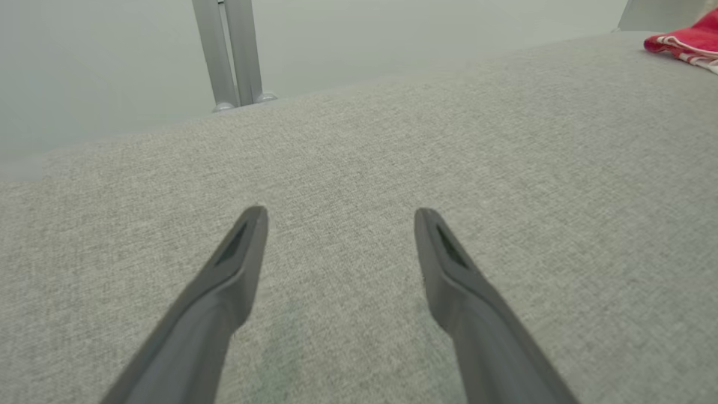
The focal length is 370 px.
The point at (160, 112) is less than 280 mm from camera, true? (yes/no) No
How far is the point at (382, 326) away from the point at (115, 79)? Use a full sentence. A string stretched from the point at (382, 326) to the point at (115, 79) would measure 501 mm.
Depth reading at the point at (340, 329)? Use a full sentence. From where the picture was taken, the point at (340, 329) is about 123 mm away.
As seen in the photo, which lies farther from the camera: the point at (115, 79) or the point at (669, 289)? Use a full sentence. As for the point at (115, 79) and the point at (669, 289), the farther away is the point at (115, 79).
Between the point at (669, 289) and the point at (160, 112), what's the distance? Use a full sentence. The actual distance between the point at (669, 289) and the point at (160, 112) is close to 561 mm.
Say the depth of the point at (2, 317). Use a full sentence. As far as I can tell, the point at (2, 317) is 118 mm from the camera.
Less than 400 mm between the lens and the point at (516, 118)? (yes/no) Yes
